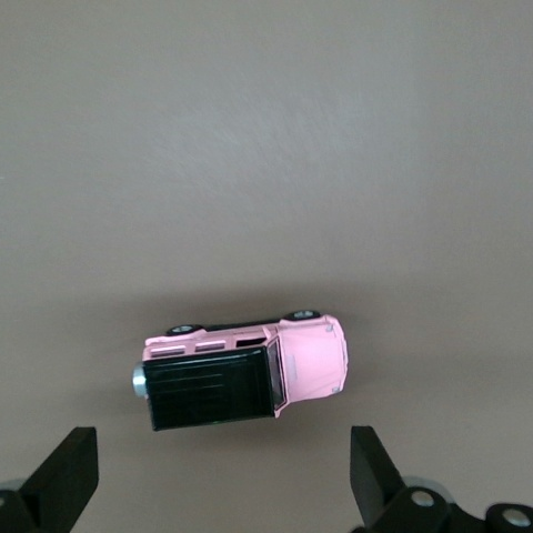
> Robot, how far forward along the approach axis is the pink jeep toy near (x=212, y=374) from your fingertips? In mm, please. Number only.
79
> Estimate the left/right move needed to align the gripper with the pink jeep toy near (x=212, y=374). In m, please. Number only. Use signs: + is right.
-0.012
